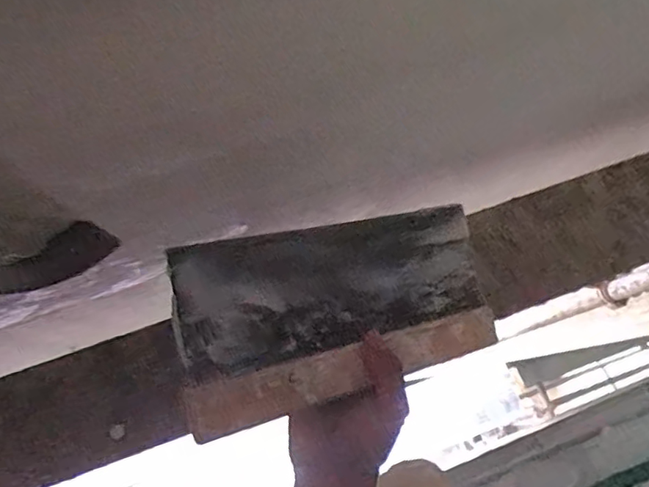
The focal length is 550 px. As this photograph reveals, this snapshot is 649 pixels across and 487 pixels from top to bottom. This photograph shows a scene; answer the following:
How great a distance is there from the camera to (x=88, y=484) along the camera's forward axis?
193.1 centimetres

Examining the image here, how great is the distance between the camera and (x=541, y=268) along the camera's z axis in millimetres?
762

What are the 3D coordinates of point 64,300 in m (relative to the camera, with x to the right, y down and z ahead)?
(-0.384, 0.084, 0.797)

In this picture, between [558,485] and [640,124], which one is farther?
[640,124]

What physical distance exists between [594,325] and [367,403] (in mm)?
1946

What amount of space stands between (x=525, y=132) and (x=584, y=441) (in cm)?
49.2

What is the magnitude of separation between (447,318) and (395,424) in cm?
9.3

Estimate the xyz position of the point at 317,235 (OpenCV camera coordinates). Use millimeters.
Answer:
(-5, -6, 379)

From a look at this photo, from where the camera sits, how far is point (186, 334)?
0.32 metres

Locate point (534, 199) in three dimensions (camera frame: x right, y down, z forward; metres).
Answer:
(0.291, -0.061, 0.773)

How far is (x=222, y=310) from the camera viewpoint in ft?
1.10

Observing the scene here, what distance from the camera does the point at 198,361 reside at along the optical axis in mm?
324

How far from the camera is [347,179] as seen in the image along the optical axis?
728 mm

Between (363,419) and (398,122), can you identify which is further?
(398,122)

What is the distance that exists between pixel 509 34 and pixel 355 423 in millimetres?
506

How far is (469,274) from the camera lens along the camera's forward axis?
1.467 feet

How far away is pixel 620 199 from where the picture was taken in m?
0.80

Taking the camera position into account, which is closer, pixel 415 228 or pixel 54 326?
pixel 415 228

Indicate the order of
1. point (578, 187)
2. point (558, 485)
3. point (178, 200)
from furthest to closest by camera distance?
point (578, 187), point (178, 200), point (558, 485)

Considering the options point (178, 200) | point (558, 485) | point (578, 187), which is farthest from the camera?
point (578, 187)

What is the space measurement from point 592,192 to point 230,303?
0.63m

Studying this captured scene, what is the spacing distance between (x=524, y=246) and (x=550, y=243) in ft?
0.11

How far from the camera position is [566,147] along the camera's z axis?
1044mm
